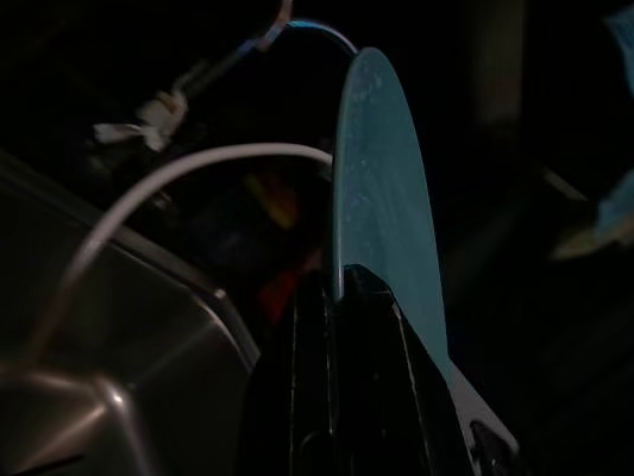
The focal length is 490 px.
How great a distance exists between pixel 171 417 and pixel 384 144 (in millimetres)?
508

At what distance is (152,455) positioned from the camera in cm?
57.2

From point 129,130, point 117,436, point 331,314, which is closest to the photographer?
point 331,314

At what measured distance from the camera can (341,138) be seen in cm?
11.7

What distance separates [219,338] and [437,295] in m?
0.428

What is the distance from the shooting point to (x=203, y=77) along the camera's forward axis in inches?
18.42

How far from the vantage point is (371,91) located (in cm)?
18.6

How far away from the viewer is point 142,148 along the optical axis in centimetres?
46.6

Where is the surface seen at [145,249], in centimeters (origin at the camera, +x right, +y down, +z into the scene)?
(-17.8, 1.2, 49.7)

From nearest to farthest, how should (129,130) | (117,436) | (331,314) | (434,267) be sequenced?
(331,314) → (434,267) → (129,130) → (117,436)

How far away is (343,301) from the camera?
0.295 ft

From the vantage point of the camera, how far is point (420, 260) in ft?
0.749

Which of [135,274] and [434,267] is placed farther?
[135,274]

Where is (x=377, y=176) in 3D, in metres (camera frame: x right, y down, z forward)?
(0.025, -0.026, 0.203)

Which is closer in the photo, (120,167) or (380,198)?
(380,198)

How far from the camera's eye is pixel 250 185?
647 millimetres

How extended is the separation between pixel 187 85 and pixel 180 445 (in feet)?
1.366

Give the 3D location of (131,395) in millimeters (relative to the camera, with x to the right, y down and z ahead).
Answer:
(-231, 196, 597)

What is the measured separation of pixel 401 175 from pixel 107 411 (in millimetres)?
510

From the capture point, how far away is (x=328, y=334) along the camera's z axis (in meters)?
0.082

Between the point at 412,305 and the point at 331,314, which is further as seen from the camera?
the point at 412,305

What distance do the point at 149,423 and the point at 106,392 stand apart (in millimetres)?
65

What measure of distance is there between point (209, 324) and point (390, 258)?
17.78 inches
